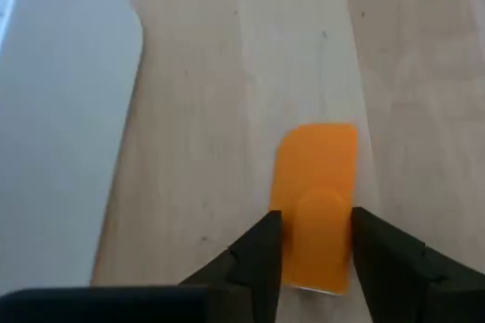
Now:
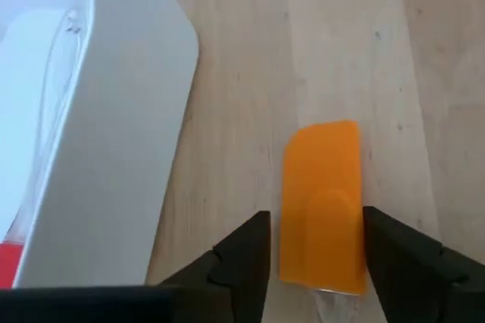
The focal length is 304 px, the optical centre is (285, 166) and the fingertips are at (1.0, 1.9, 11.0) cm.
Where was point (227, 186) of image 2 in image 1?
[178, 187]
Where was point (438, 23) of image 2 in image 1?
[379, 26]
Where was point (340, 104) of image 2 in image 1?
[290, 103]
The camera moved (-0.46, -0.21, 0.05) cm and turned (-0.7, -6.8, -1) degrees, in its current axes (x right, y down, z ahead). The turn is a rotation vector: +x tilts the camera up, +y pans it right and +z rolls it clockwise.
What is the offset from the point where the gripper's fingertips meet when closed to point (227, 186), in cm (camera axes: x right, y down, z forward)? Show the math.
In image 1: (178, 187)
Lens distortion: small, but the point shifts too little to triangulate reliably
Depth by eye ~ 11.4 cm
Right of the camera = (x - centre x) * depth / focal length = (227 - 285) * 11.4 / 304 = -2.2 cm
Down from the camera = (y - centre y) * depth / focal length = (186 - 166) * 11.4 / 304 = 0.8 cm
From the fingertips = (right, down, depth) - fingertips = (-2.2, 0.8, 11.4) - (1.0, 1.9, 11.0) = (-3.2, -1.1, 0.4) cm
Between the fingers? maybe
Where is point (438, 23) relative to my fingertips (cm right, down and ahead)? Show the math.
In image 1: (379, 26)
Lens distortion: small, but the point shifts too little to triangulate reliably
Depth by eye ~ 10.4 cm
Right of the camera = (x - centre x) * depth / focal length = (438 - 285) * 10.4 / 304 = 5.2 cm
Down from the camera = (y - centre y) * depth / focal length = (23 - 166) * 10.4 / 304 = -4.9 cm
From the fingertips = (right, down, depth) - fingertips = (5.2, -4.9, 10.4) - (1.0, 1.9, 11.0) = (4.2, -6.8, -0.6) cm
Between the fingers? no
